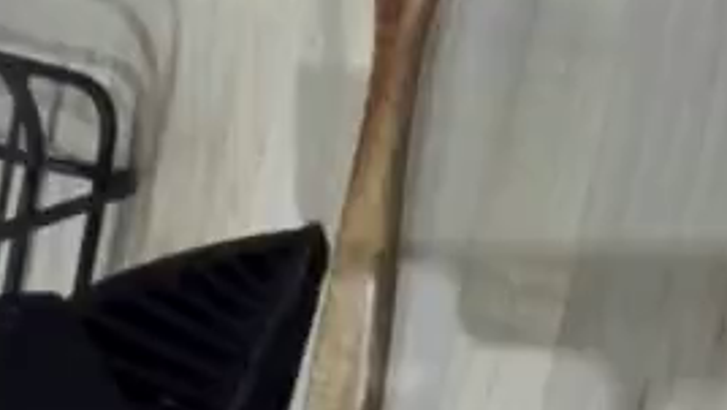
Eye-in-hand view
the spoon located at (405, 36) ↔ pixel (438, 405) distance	100 millimetres.
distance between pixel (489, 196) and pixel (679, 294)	56 millimetres.
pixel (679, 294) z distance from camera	246 millimetres.
